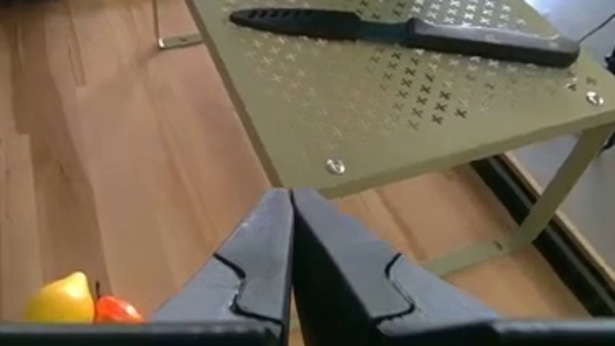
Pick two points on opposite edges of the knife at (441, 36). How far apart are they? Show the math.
Actual size ≈ 21.4 cm
Edge pixels: (234, 12), (577, 53)
Apparent size = √((577 − 234)² + (53 − 12)²) = 345 px
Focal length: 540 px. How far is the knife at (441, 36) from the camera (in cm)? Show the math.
Depth = focal length × actual size ÷ apparent size = 540 × 21.4 ÷ 345 = 33.5 cm
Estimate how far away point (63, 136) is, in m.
0.46
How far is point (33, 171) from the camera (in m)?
0.43
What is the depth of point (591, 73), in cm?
33.1
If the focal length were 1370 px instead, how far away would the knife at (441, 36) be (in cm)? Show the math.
Depth = focal length × actual size ÷ apparent size = 1370 × 21.4 ÷ 345 = 85.0 cm
